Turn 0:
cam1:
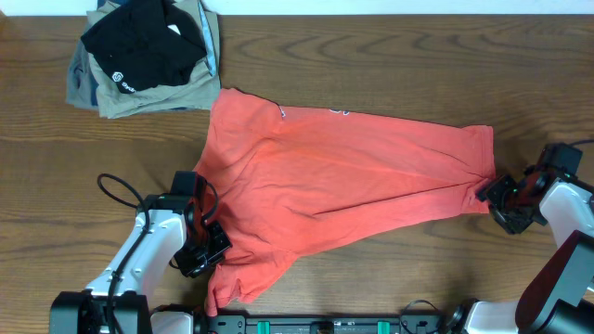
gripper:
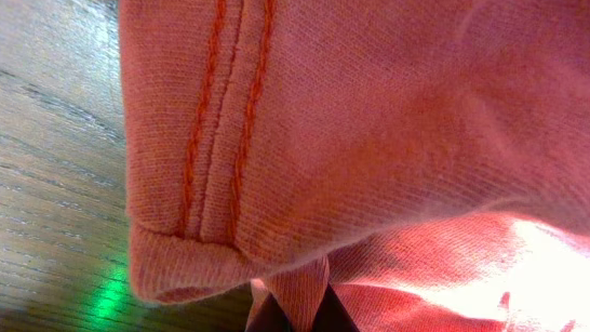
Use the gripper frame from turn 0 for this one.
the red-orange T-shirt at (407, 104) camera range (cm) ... 6
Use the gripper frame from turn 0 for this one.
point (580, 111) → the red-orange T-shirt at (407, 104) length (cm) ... 4
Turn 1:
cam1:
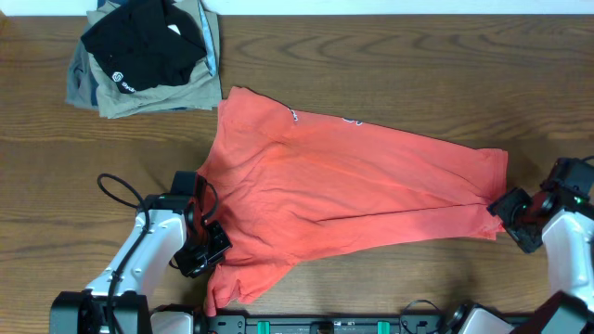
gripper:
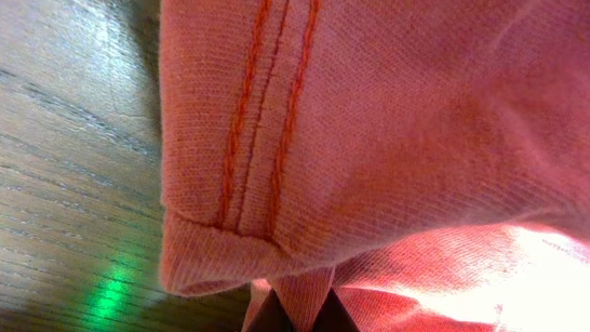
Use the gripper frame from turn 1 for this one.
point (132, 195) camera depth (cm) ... 8
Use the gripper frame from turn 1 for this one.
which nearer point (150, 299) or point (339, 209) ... point (339, 209)
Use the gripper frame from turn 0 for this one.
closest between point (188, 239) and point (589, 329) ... point (188, 239)
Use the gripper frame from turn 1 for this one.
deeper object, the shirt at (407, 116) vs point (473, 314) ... point (473, 314)
